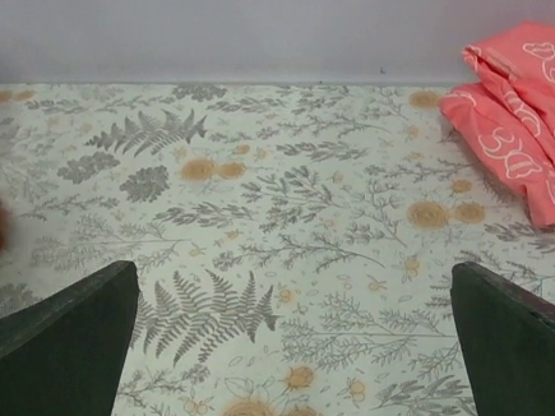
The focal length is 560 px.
> Taking depth into account, what's the distance between the point at (156,60) and the point at (95,332)? Roughly is fine.
72 cm
> Taking depth into account, what's the distance between the point at (516,373) and the point at (172,174)? Roughly is fine.
56 cm
> Taking depth into account, what's the distance between the point at (420,157) and the point at (98,386)? Roughly is fine.
53 cm
> Along the viewing direction, how far away is the point at (156,60)? Roughly is fine.
Maybe 79 cm.
> Camera-to-point at (516,373) range? Roughly is fine.
The camera is 10 cm from the point at (516,373).
> How far does the camera sit from the point at (484,350)? Roughly is fine.
I'd say 12 cm.
> Compare the depth of the point at (420,157) and the point at (98,386); which is closer to the camera?
The nearer one is the point at (98,386).
